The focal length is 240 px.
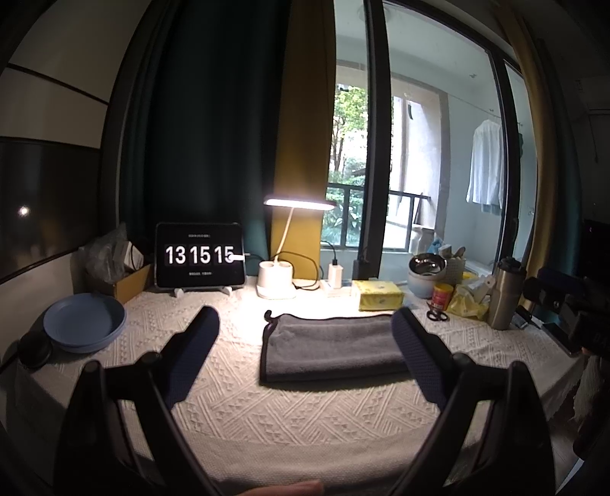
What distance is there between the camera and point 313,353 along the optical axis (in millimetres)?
365

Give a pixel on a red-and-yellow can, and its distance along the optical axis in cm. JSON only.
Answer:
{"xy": [443, 297], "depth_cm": 52.7}

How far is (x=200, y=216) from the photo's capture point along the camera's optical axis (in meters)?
0.62

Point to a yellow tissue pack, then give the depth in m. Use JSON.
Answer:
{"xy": [379, 295], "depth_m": 0.542}

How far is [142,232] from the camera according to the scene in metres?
0.58

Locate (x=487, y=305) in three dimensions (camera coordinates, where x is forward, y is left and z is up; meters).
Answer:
(0.445, -0.473, -0.149)

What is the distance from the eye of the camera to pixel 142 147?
512 mm

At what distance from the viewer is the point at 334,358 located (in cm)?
34.6

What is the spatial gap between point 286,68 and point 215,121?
0.24 m

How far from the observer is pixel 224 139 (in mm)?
564

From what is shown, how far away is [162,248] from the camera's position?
21.07 inches

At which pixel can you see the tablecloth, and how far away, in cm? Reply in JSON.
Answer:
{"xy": [305, 411], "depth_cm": 24.9}

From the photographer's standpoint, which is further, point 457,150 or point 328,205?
point 457,150

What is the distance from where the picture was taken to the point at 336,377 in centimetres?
30.8

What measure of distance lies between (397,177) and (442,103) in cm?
112.3

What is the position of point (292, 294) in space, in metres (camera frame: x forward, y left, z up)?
(0.609, 0.026, -0.125)

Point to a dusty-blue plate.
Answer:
[85, 322]

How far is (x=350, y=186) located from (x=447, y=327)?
1958 mm

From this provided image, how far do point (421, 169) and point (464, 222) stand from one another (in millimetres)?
790

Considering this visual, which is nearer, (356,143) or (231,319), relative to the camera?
(231,319)

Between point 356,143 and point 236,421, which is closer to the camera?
point 236,421
